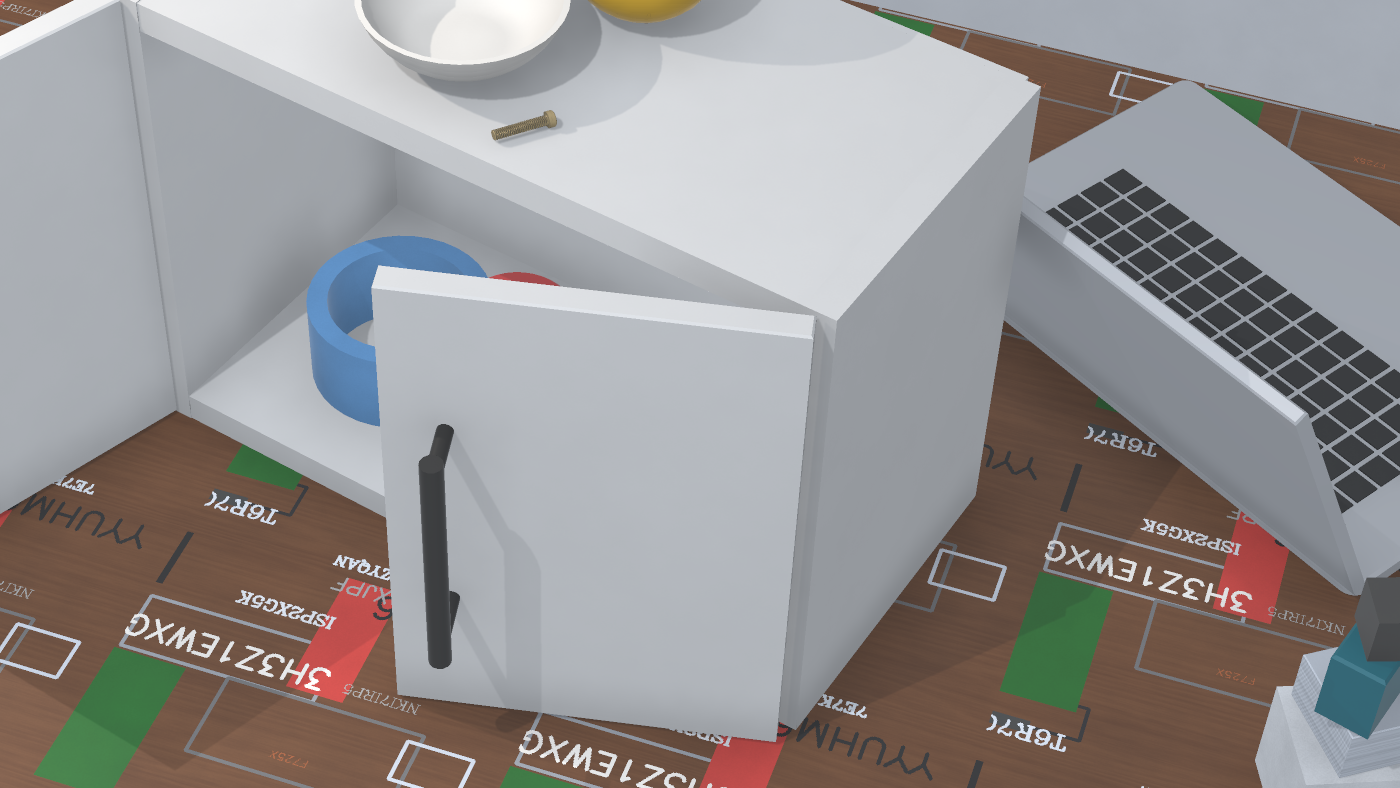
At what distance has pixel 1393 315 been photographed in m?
1.558

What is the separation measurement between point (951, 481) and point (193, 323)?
401 millimetres

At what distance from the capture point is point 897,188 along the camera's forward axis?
1.216 meters

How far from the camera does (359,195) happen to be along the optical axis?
1543mm

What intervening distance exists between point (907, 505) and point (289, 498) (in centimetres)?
32.7

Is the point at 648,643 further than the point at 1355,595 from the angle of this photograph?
No

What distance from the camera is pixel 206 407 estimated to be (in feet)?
4.824

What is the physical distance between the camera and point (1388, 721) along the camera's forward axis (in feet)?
4.018

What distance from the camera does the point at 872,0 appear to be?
1945mm

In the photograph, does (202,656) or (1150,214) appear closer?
(202,656)

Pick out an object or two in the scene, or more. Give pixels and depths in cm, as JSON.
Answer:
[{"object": "laptop", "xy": [1246, 288], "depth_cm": 156.9}, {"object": "bolt", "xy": [526, 125], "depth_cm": 122.9}]

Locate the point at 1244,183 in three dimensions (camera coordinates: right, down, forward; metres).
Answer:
(0.320, -0.124, 1.633)

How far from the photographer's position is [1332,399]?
1.508 m

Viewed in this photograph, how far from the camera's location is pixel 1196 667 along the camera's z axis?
139.0 centimetres

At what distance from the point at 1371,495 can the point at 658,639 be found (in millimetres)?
410

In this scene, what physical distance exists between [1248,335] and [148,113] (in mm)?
613

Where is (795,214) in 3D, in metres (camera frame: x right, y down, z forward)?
(0.041, -0.078, 1.202)

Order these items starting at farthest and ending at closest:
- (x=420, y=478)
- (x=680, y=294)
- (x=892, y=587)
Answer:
(x=680, y=294) > (x=892, y=587) > (x=420, y=478)
